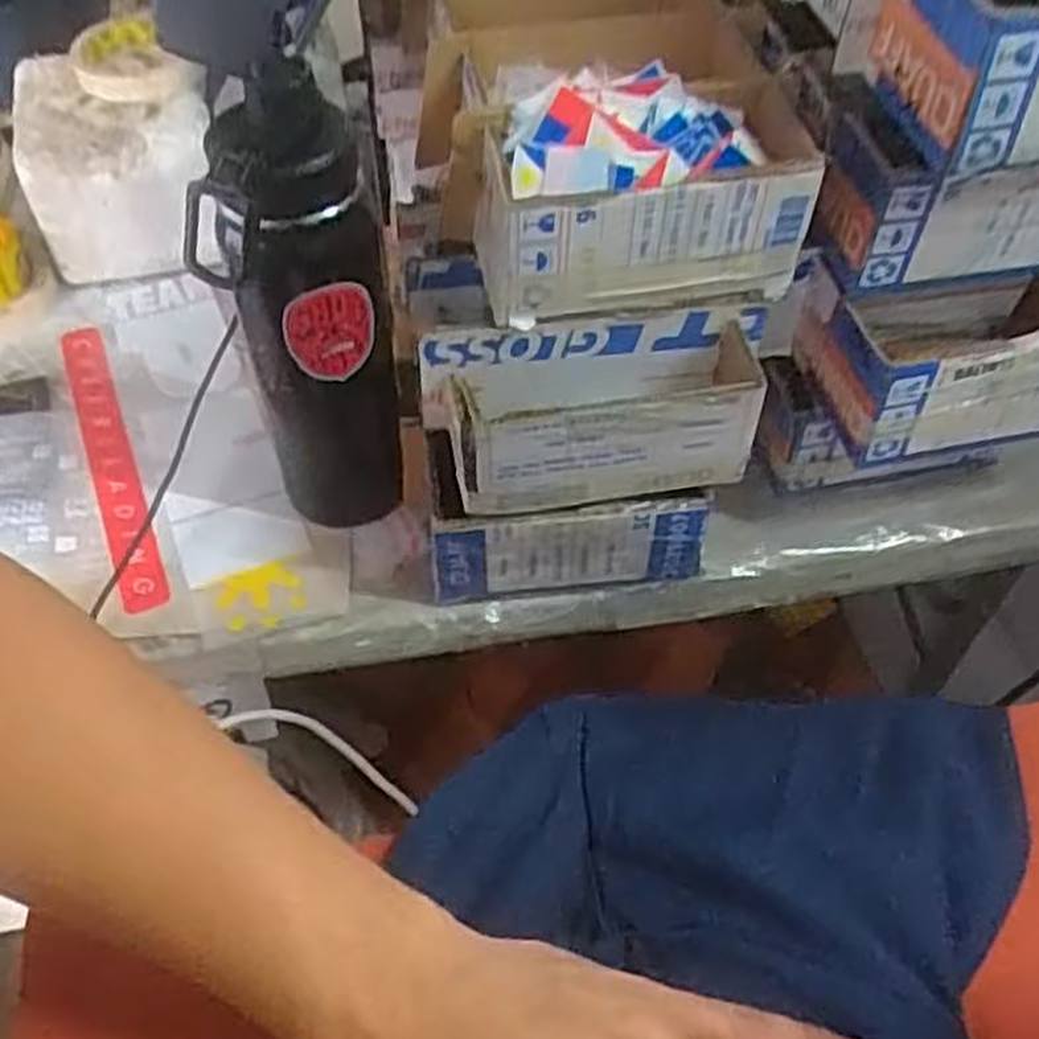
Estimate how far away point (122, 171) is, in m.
0.704
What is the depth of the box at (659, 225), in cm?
50.0
